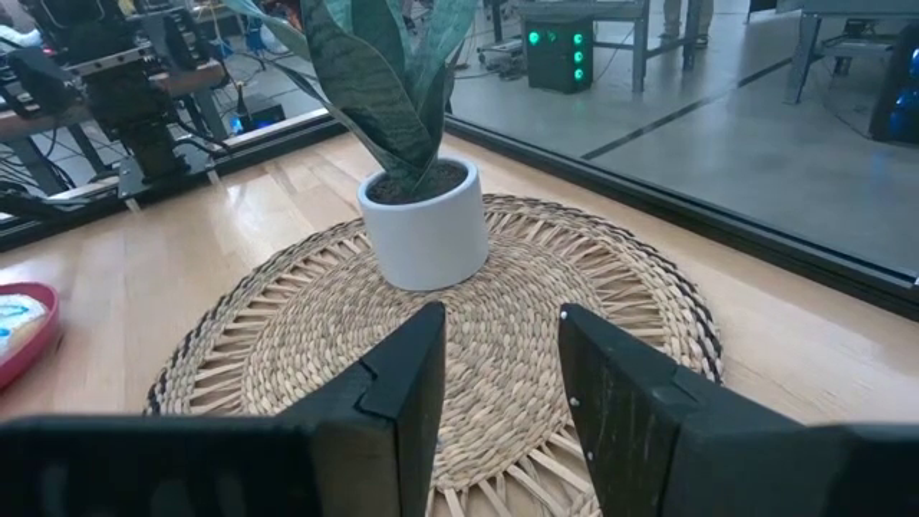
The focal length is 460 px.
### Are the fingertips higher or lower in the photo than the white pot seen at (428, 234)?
Lower.

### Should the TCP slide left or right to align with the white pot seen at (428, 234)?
Left.

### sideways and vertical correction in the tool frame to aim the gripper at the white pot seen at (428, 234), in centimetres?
Left: 3.3 cm, down: 5.0 cm.

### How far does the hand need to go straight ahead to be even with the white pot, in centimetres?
22.8 cm.

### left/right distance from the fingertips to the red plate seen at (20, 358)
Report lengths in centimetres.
Left: 35.3 cm.

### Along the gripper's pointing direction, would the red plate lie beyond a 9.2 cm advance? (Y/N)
Y.

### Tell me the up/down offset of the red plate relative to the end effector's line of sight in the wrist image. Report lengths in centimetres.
Down: 14.5 cm.

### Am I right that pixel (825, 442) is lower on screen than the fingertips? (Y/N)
Y.

